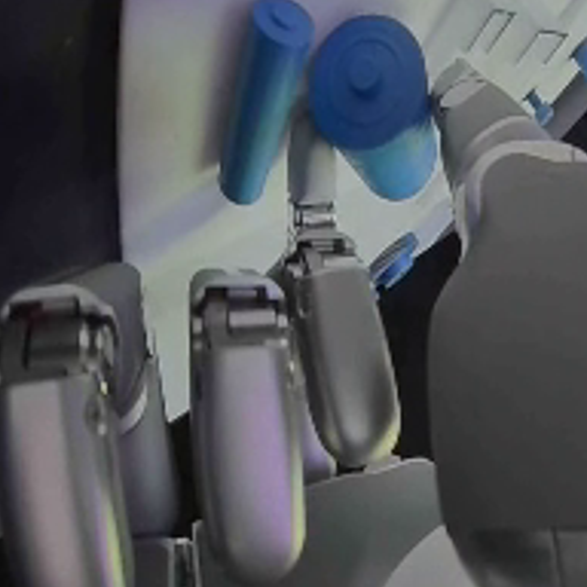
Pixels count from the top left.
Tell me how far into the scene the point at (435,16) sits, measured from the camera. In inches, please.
It's 4.8 inches away.
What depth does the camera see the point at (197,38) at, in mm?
Depth: 82 millimetres.
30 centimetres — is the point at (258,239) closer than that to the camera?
Yes
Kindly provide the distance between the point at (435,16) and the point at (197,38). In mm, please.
It's about 85 millimetres.
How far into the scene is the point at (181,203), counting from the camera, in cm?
About 12.8 centimetres.
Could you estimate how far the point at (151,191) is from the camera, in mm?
It's 114 millimetres away.
